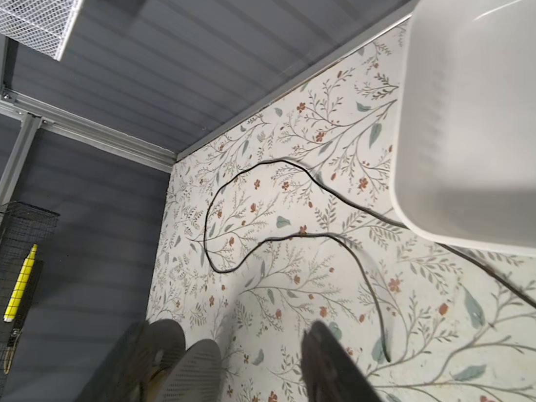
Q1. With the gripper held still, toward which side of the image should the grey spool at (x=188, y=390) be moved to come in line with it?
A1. Right.

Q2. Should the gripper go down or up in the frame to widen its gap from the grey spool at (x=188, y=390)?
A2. Up.

